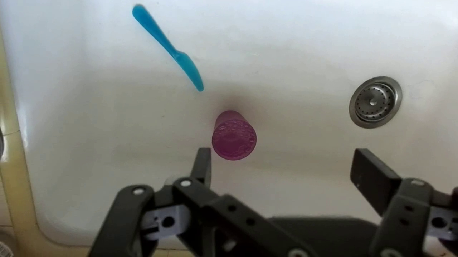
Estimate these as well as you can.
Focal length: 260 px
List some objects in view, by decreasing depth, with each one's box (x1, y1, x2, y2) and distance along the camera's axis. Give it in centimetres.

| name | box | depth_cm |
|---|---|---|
| metal sink strainer | [349, 76, 402, 128] | 53.5 |
| purple plastic cup | [212, 111, 257, 160] | 44.3 |
| blue plastic knife | [132, 4, 204, 92] | 42.4 |

